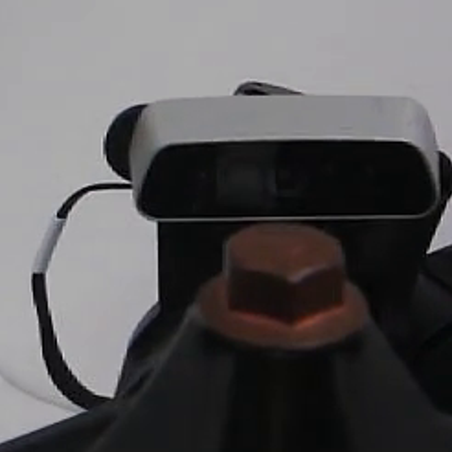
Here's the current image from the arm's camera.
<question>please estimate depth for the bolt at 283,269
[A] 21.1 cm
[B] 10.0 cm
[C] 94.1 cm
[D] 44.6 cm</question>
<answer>B</answer>
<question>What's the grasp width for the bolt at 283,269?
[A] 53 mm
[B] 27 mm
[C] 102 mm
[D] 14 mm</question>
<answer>D</answer>
